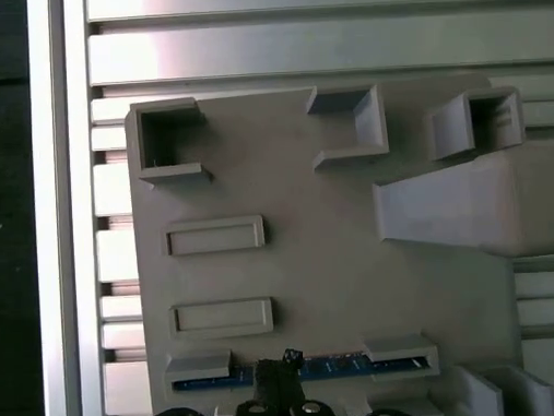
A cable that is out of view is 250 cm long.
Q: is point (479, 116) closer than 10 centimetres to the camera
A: No.
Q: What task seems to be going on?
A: The gripper seems to be putting a circuit board into a grey holder or taking it out.
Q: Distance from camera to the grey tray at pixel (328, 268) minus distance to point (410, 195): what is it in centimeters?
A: 5
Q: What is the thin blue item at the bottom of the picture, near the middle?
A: A blue circuit board
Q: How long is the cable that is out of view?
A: 250 cm
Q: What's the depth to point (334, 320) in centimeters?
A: 25
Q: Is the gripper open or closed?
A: The gripper looks closed.
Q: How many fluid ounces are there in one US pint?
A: There are 16 US fluid ounces in one US pint.
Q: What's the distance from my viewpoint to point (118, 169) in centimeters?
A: 25
